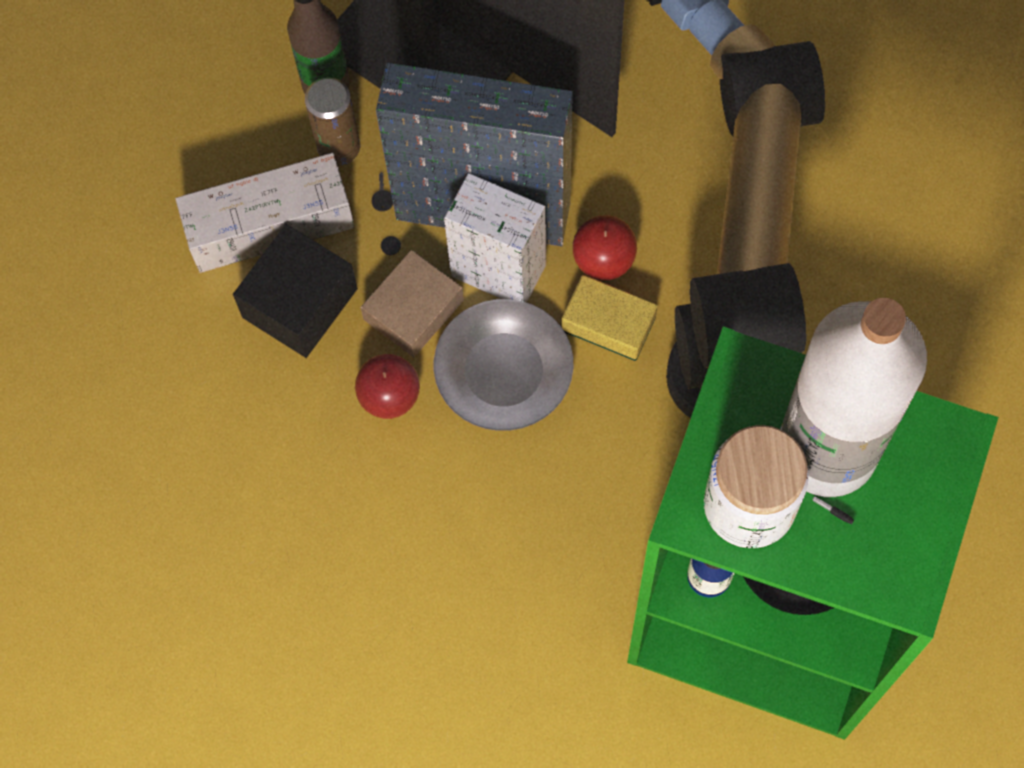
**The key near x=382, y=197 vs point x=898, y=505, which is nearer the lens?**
point x=898, y=505

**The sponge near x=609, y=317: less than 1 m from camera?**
no

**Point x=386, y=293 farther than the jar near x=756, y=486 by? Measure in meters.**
0.71

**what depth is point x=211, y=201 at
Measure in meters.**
2.29

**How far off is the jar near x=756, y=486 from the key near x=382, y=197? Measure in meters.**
0.92

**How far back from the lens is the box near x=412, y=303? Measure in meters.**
2.27

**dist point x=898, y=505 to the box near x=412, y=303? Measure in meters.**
0.77

